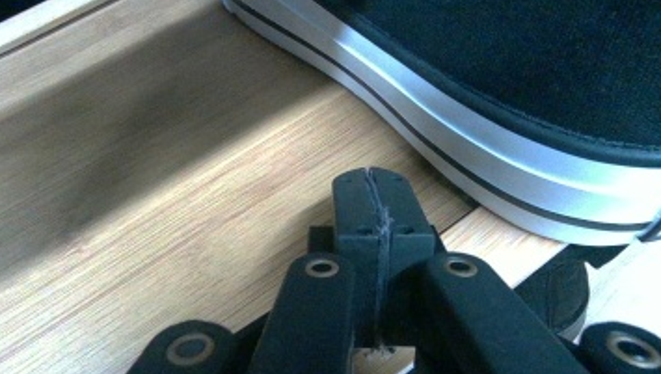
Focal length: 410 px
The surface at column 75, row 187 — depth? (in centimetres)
13.6 cm

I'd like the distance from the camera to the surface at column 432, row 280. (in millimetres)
68 mm

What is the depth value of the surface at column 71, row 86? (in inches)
6.5 in

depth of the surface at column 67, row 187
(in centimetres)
13.7 cm

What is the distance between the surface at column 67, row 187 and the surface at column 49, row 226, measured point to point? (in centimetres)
1.5 cm

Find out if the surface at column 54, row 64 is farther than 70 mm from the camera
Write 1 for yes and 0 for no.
1

